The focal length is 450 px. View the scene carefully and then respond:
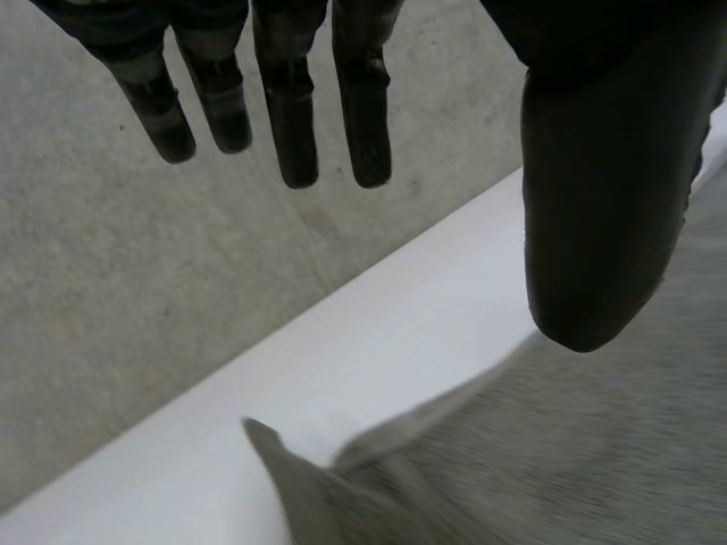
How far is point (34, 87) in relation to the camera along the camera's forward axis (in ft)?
1.588

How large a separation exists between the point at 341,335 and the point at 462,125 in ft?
1.492

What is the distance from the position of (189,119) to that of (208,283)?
20.9 centimetres

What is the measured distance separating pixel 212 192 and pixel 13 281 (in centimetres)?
24.0

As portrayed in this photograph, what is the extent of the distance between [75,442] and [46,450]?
2.9cm

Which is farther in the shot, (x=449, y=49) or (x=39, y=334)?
(x=449, y=49)

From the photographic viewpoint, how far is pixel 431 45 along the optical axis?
0.726 m

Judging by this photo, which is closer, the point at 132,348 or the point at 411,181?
the point at 132,348

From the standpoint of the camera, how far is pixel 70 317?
0.513 metres

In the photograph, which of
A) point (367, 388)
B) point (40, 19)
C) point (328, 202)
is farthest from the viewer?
point (328, 202)

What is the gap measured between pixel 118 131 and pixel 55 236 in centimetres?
14.2

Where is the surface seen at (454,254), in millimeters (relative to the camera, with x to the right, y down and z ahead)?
(120, -29, 595)

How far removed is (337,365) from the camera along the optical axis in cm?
47.0

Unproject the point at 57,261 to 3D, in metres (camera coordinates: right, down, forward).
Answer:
(-0.350, -0.017, 0.503)

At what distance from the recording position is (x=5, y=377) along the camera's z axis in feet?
1.599

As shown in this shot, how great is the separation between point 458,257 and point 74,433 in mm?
514

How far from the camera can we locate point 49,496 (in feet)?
1.600

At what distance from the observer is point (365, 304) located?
57.5 centimetres

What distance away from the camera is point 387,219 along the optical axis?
2.316 ft

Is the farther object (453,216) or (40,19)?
(453,216)

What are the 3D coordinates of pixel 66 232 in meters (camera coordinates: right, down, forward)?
(-0.341, -0.050, 0.505)

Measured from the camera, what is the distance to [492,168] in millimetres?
804

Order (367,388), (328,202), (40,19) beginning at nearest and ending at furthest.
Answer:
(367,388), (40,19), (328,202)
